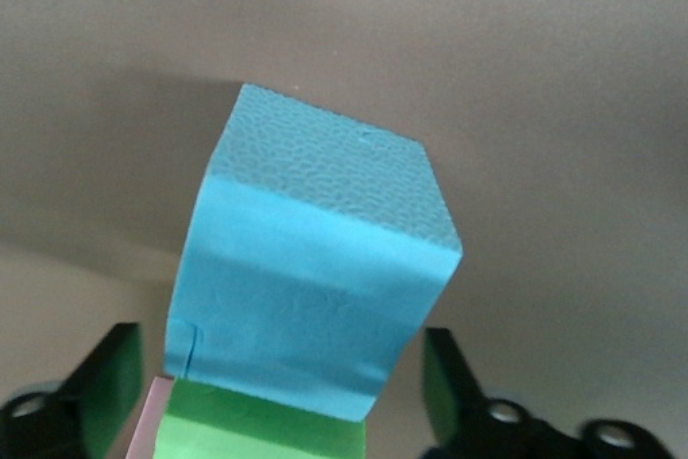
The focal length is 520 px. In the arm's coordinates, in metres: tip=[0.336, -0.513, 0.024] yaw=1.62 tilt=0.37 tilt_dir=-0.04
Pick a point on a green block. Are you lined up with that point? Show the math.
Green block: at (266, 444)
Where the gripper would land: (283, 357)
Offset right in the picture ≈ -0.002 m
Offset up in the picture ≈ -0.004 m
Picture right, in the arm's axes = (cos(yaw), sin(yaw)) = (cos(1.62), sin(1.62)) = (-0.049, 0.999)
Picture up, in the arm's axes = (-sin(yaw), cos(yaw)) = (-0.999, -0.049)
Move = offset right × picture right + offset up × picture up = -0.002 × (-0.049, 0.999) + (-0.004) × (-0.999, -0.049) = (0.004, -0.002) m
Target = tip + move = (0.336, -0.513) + (0.004, -0.002) = (0.340, -0.515) m
Distance to move = √(0.004² + (-0.002)²) = 0.004 m
Lined up (within 0.02 m)? 0.004 < 0.02, so yes
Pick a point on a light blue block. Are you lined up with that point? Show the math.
Light blue block: at (312, 261)
Where the gripper would land: (283, 357)
Offset right in the picture ≈ 0.012 m
Offset up in the picture ≈ 0.059 m
Picture right, in the arm's axes = (cos(yaw), sin(yaw)) = (cos(1.62), sin(1.62)) = (-0.049, 0.999)
Picture up, in the arm's axes = (-sin(yaw), cos(yaw)) = (-0.999, -0.049)
Move = offset right × picture right + offset up × picture up = 0.012 × (-0.049, 0.999) + 0.059 × (-0.999, -0.049) = (-0.060, 0.009) m
Target = tip + move = (0.336, -0.513) + (-0.060, 0.009) = (0.276, -0.504) m
Distance to move = √((-0.060)² + 0.009²) = 0.061 m
Lined up (within 0.02 m)? 0.061 ≥ 0.02, so no
